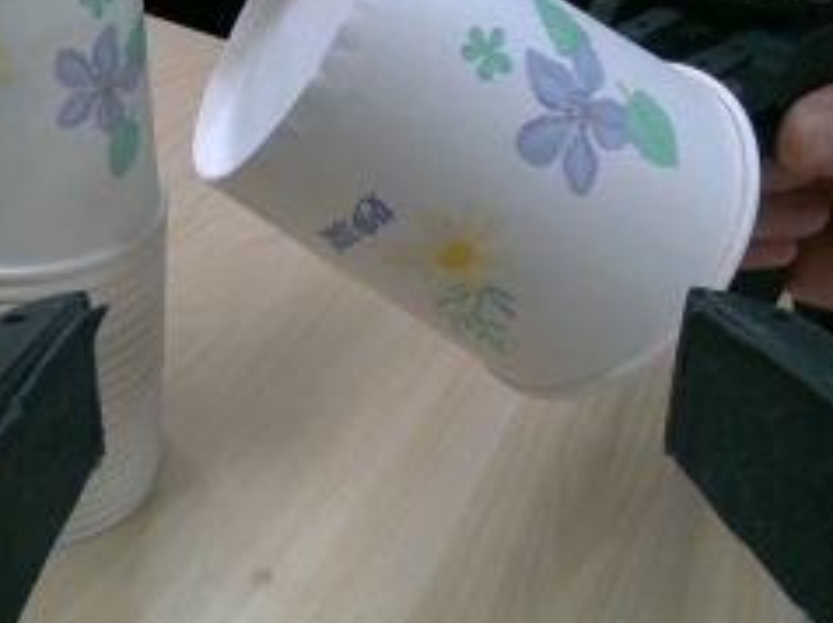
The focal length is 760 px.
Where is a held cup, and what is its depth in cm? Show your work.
Location: (481, 141)
Endpoints: (395, 304), (566, 2)
Span in pixels = sqrt((566 - 395)^2 + (304 - 2)^2) = 347 px
Physical span: about 6.5 cm
Depth = focal length * physical span / span in pixels = 760 * 6.5 / 347 = 14.2 cm
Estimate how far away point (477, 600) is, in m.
0.23
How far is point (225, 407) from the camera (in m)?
0.28
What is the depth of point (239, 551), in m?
0.23
